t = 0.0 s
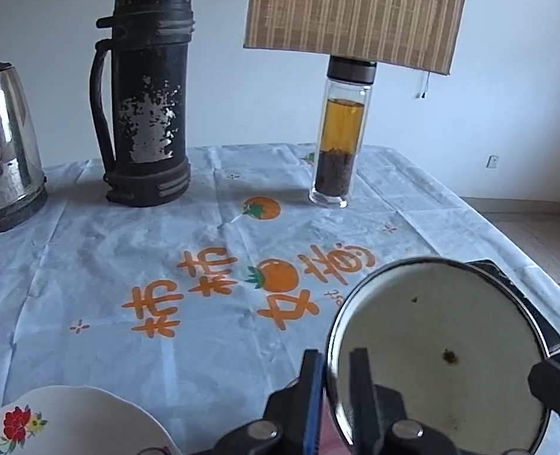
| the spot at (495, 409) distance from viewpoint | 13.0 centimeters |
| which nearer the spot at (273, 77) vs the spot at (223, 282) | The spot at (223, 282) |
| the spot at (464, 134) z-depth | 208.1 centimeters |
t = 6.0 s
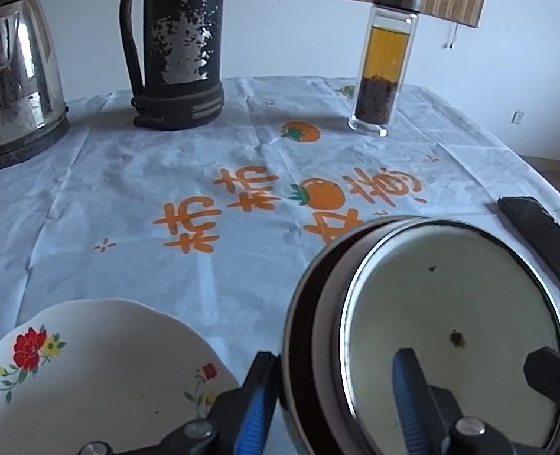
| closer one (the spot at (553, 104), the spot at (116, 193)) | The spot at (116, 193) |
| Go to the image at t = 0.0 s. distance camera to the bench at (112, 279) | 36.3 centimeters |
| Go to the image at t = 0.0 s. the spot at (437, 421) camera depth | 14.1 centimeters |
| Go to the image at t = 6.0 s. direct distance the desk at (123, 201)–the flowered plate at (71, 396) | 21.3 centimeters |
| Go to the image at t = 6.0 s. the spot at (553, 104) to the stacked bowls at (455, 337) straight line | 283.1 centimeters |
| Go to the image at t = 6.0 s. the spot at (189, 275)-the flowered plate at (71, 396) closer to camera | The flowered plate at (71, 396) |
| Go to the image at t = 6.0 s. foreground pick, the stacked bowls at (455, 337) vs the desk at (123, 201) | The stacked bowls |
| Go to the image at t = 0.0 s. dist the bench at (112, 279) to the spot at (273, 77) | 158.4 centimeters |
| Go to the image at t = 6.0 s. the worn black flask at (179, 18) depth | 38.0 centimeters |
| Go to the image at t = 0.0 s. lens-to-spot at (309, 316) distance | 33.8 centimeters |
